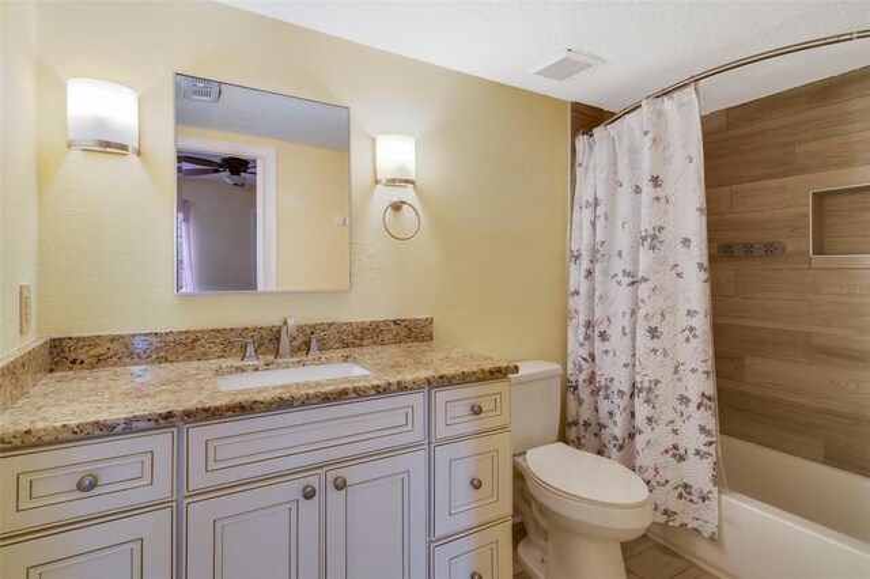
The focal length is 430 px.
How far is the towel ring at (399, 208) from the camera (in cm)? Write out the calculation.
Edges: (401, 199), (401, 241)
Real span ≈ 18.5 cm
Span in the image = 241 − 199 = 42 px
Distance = focal length × real span ÷ span in the image = 430 × 18.5 ÷ 42 = 189.4 cm
